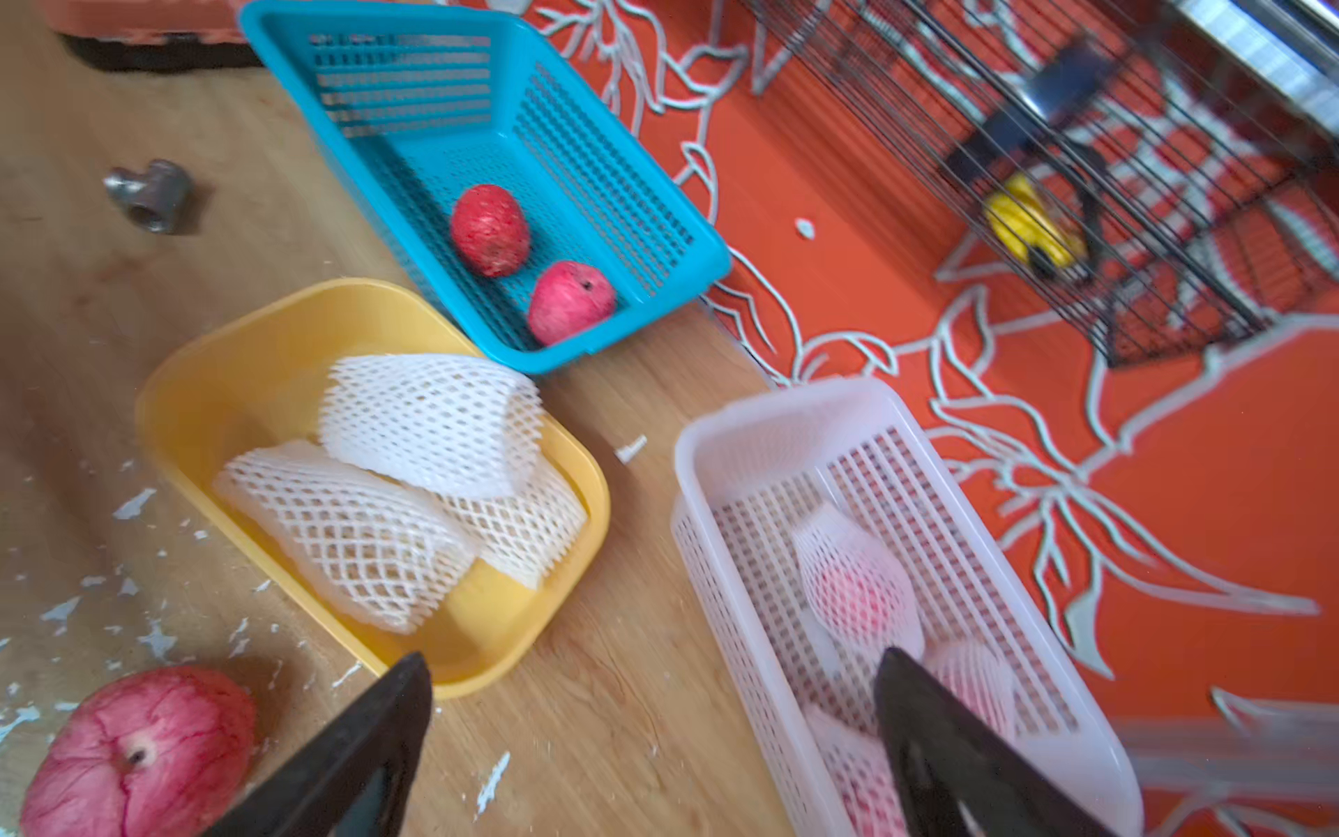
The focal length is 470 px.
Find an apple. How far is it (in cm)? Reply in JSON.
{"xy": [574, 300], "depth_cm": 38.9}
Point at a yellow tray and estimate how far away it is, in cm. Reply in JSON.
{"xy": [230, 396], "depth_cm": 29.3}
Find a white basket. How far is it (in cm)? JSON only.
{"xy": [830, 440], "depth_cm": 47.2}
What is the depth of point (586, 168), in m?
0.508
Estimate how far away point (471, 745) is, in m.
0.280
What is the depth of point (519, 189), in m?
0.526
